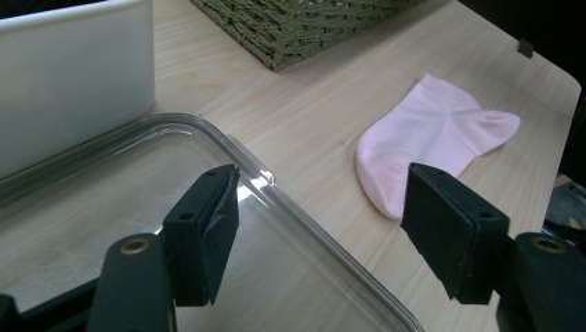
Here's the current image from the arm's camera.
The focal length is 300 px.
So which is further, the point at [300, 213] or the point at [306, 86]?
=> the point at [306, 86]
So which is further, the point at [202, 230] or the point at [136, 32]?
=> the point at [136, 32]
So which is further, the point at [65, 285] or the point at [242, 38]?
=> the point at [242, 38]
